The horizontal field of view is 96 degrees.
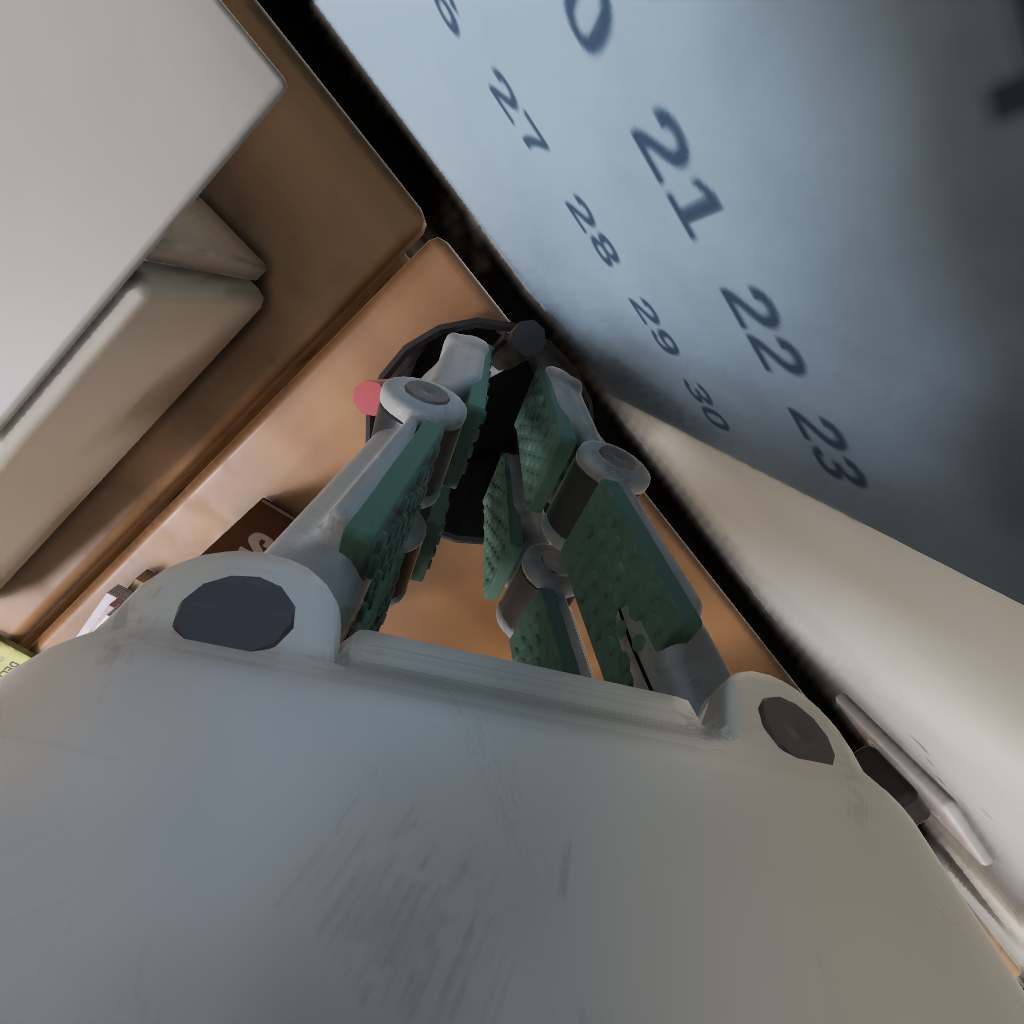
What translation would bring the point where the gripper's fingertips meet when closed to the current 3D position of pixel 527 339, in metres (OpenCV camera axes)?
(0.011, -0.029, -0.012)

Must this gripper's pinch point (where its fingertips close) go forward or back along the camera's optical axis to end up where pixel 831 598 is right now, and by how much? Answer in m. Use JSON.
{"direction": "forward", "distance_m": 0.048}

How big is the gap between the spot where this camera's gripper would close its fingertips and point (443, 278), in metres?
0.153

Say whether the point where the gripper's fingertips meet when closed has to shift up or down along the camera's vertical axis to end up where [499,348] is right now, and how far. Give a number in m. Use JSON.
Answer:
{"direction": "up", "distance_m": 0.034}

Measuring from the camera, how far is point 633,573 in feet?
0.230

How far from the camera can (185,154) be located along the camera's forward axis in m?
0.125

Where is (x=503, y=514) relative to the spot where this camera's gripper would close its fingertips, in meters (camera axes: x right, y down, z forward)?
(0.005, 0.016, -0.006)

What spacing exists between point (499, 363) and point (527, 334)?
3.6 centimetres

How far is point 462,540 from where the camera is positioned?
0.565 ft

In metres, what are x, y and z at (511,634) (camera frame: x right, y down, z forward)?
(0.000, 0.030, 0.113)

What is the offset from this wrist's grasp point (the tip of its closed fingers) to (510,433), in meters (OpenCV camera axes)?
(0.006, -0.031, 0.138)

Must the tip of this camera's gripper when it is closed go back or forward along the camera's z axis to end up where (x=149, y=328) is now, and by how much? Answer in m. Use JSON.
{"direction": "forward", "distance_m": 0.030}

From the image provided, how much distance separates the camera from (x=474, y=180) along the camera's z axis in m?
0.089

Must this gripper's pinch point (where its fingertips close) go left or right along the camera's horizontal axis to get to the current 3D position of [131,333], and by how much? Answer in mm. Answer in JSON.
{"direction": "left", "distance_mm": 119}

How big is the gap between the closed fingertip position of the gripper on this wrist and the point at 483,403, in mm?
37

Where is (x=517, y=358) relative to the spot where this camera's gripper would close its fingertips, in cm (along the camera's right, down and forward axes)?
(0.9, -2.7, -0.4)

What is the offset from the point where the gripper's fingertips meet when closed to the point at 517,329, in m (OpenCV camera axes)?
(0.008, -0.031, -0.013)

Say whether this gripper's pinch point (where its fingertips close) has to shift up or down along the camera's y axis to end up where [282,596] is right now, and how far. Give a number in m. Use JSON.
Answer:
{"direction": "down", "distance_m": 0.022}
